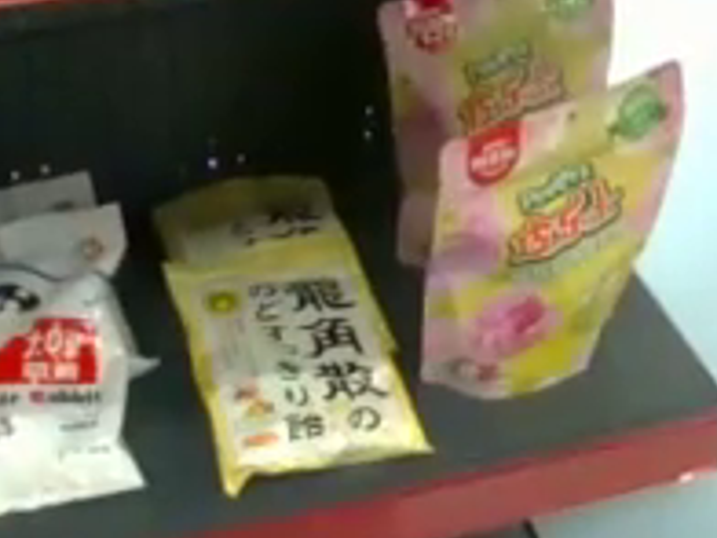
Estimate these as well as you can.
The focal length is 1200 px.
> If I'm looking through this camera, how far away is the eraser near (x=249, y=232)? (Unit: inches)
Not visible.
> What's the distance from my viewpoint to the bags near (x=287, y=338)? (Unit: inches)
32.1 inches.
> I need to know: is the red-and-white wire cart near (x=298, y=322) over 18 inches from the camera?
Not in view.
